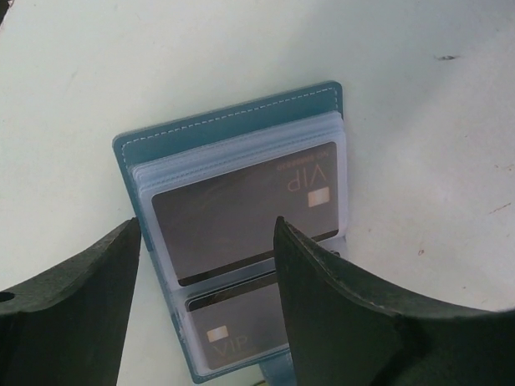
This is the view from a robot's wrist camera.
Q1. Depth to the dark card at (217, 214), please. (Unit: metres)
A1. 0.161 m

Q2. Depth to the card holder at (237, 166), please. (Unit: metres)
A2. 0.154 m

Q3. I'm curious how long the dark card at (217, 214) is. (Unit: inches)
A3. 3.3 in

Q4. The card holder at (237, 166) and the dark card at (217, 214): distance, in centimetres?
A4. 2.3 cm

